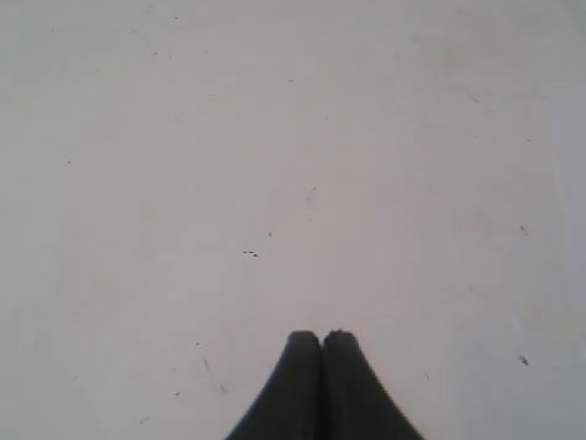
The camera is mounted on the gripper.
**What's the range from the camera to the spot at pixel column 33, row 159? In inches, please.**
Somewhere near 17.5 inches.

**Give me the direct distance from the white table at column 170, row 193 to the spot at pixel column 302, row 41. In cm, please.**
It's about 19.2 centimetres.

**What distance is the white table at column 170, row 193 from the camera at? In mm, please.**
385 millimetres, roughly.

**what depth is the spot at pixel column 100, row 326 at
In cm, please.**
31.7 centimetres or so.

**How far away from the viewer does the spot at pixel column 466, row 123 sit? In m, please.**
The spot at pixel column 466, row 123 sits about 0.376 metres away.

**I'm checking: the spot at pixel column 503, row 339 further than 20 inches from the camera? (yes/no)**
no

